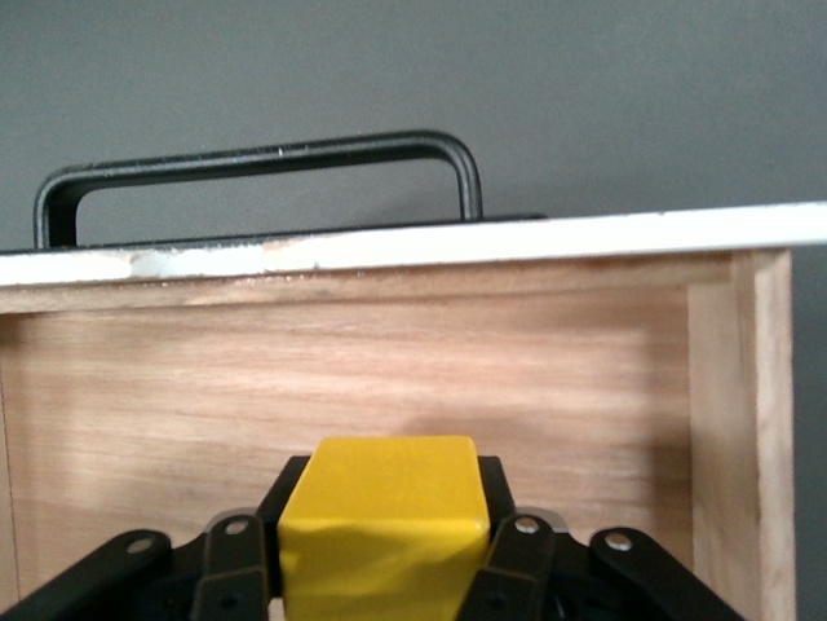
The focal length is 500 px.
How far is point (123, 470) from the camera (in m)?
0.21
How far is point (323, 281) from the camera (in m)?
0.16
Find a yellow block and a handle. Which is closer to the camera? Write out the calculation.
Yellow block: at (383, 524), depth ≈ 11.1 cm
Handle: at (67, 186), depth ≈ 17.4 cm
Depths: 11.1 < 17.4
Answer: yellow block
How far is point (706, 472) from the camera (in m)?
0.17
